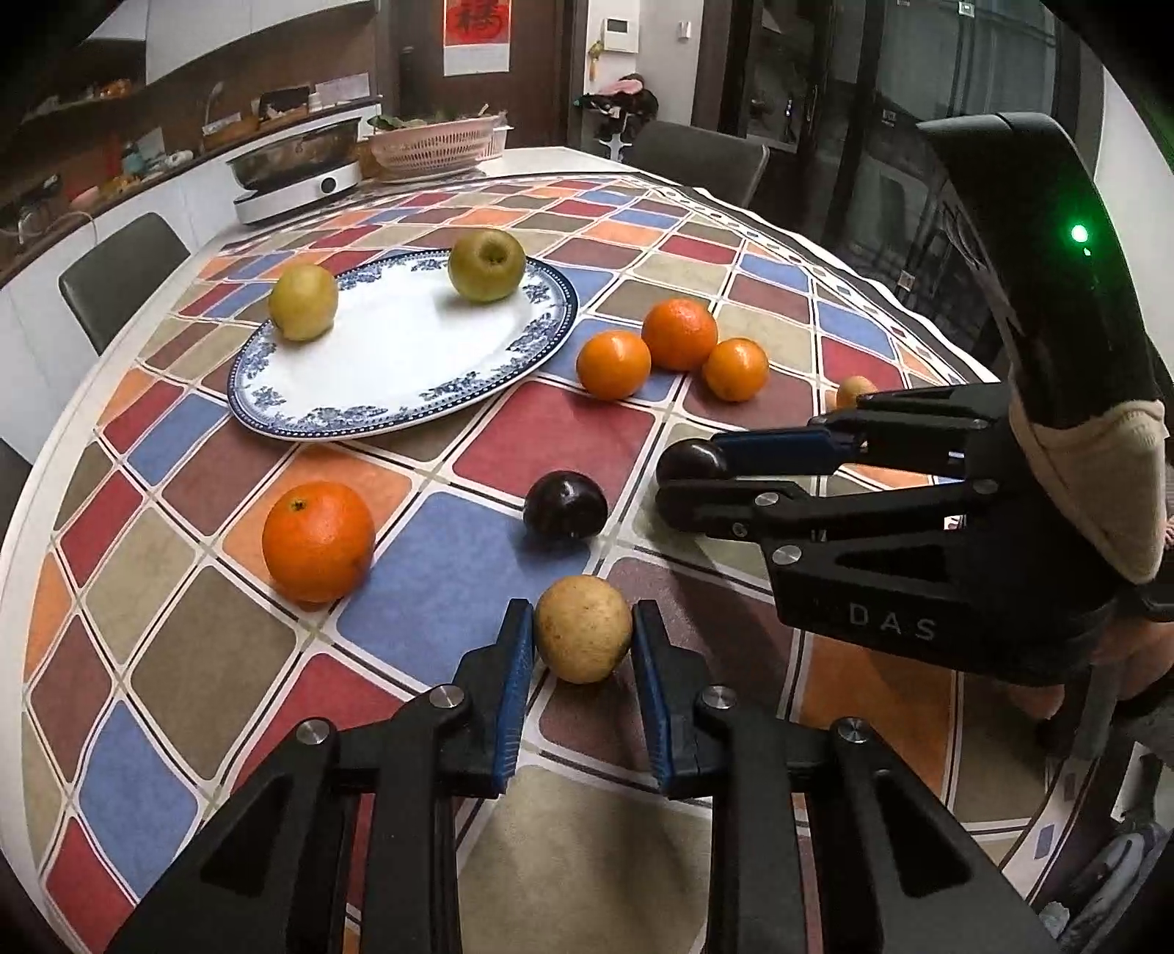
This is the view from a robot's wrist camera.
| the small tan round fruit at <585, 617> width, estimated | 0.9 inches |
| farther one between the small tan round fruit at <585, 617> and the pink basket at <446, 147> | The pink basket |
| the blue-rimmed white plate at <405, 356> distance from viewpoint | 8.7 inches |
